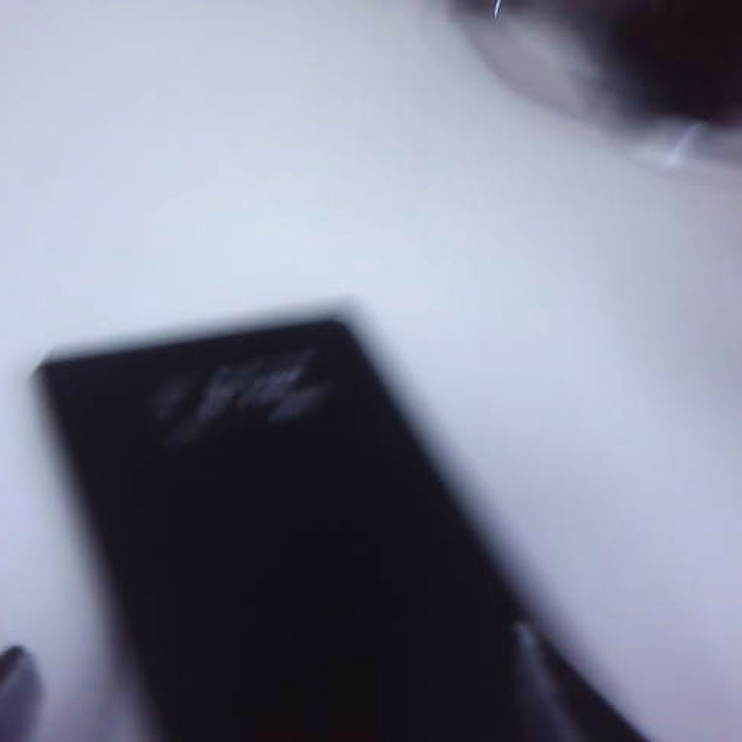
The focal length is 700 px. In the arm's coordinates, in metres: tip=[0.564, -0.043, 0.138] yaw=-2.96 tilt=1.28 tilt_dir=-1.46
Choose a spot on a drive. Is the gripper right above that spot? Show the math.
Drive: pixel (285, 527)
Spot straight below the gripper: (234, 738)
Error right in the picture ≈ 0.004 m
Error up in the picture ≈ 0.040 m
Picture right, in the arm's axes = (cos(yaw), sin(yaw)) = (cos(-2.96), sin(-2.96)) = (-0.984, -0.181)
Picture up, in the arm's axes = (-sin(yaw), cos(yaw)) = (0.181, -0.984)
Move = error right * picture right + error up * picture up = 0.004 * (-0.984, -0.181) + 0.040 * (0.181, -0.984) = (0.003, -0.040) m
Goal = tip + move = (0.564, -0.043) + (0.003, -0.040) = (0.567, -0.083) m
Distance to move = sqrt(0.003^2 + (-0.040)^2) = 0.040 m
Lined up (within 0.02 m)? 0.040 >= 0.02, so no
